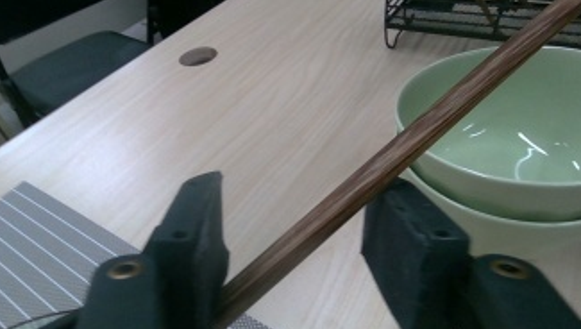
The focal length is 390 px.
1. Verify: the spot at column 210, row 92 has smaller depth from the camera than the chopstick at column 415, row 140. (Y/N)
N
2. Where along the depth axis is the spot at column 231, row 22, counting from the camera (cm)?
55.4
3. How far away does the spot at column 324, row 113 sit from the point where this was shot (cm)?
37.0
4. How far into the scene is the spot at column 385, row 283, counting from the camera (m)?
0.089
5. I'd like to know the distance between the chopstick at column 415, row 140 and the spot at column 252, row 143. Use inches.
10.4
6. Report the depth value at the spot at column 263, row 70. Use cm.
44.2
